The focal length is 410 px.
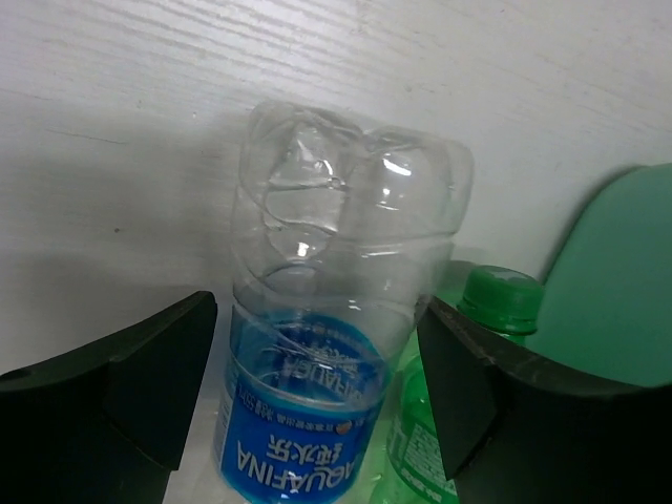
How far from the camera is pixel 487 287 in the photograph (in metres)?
0.162

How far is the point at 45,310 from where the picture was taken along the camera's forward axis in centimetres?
13.9

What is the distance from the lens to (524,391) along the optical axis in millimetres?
66

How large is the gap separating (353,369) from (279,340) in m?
0.024

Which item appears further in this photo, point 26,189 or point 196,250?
point 196,250

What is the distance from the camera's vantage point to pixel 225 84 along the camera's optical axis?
134 millimetres

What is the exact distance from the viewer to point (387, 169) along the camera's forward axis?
164mm

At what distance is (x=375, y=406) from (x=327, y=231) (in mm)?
67

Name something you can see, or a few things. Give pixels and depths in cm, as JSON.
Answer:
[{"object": "blue-label bottle", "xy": [315, 347], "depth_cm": 12.8}]

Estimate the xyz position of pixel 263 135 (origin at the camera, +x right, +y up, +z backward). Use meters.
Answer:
(-0.023, 0.042, -0.143)

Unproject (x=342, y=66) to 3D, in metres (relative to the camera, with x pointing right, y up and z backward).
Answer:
(0.005, 0.066, -0.144)

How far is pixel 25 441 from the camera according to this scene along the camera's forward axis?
0.194 feet

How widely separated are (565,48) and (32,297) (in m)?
0.227

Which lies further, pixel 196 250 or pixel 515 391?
pixel 196 250

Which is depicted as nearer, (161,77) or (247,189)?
(161,77)

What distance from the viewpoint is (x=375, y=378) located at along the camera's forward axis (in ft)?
0.433

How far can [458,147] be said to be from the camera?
0.172 m

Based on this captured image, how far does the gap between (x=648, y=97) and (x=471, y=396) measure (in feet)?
0.644
